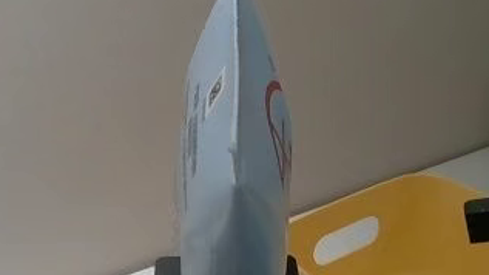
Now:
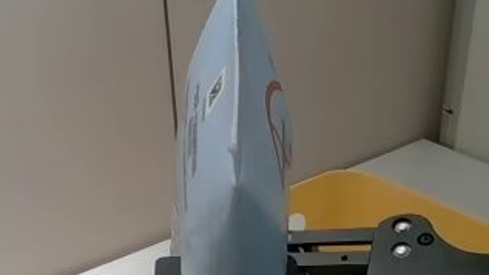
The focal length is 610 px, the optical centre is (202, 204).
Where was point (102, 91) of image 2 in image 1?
[178, 88]
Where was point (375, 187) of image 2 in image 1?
[454, 192]
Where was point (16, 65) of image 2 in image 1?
[97, 61]
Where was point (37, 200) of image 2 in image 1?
[111, 193]
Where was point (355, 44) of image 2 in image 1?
[433, 43]
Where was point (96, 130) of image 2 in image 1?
[171, 126]
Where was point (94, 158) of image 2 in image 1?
[168, 154]
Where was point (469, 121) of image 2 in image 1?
out of view
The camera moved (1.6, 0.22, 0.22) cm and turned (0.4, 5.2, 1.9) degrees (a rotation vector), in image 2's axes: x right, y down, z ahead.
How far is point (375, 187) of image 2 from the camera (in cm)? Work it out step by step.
Match in image 1: (454, 192)
Lens distortion: small
Without the rotation = (454, 192) rotated by (-0.4, -5.2, -1.9) degrees = (391, 189)
Shift in x = 391 − 375 = 16 px
Pixels from centre = 391 − 202 = 189 px
Depth = (focal length × move right − pixels from centre × move ahead) / shift = (610 × 1.6 − 189 × 0.22) / 16 = (976 − 41.58) / 16 = 934.42 / 16 = 58.4 cm
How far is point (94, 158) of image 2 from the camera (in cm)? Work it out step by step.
Match in image 1: (168, 154)
Lens distortion: small
Without the rotation = (168, 154) rotated by (-0.4, -5.2, -1.9) degrees = (110, 160)
Shift in x = 110 − 94 = 16 px
Pixels from centre = 110 − 202 = -92 px
Depth = (focal length × move right − pixels from centre × move ahead) / shift = (610 × 1.6 − (-92) × 0.22) / 16 = (976 − (-20.24)) / 16 = 996.24 / 16 = 62.3 cm
